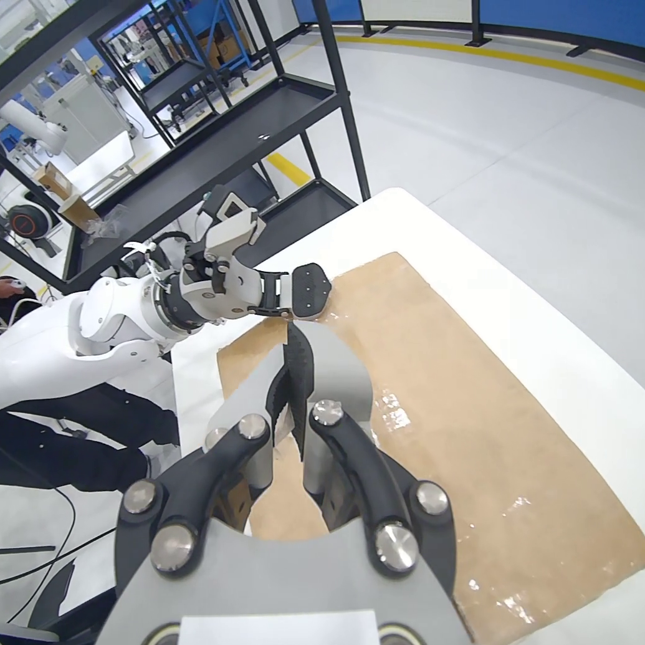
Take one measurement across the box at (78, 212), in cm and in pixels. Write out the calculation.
Physical size: about 8.5 cm
Opposite edges: (65, 200), (89, 222)
Size in the image = sqrt((89 - 65)^2 + (222 - 200)^2) = 33 px
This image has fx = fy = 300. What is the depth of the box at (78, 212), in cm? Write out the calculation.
Depth = focal length * physical size / size in the image = 300 * 8.5 / 33 = 77.3 cm
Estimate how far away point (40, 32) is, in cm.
40.1
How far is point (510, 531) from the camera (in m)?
0.173
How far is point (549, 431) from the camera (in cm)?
19.6
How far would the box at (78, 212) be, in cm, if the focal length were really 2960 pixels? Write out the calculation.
Depth = focal length * physical size / size in the image = 2960 * 8.5 / 33 = 762.4 cm
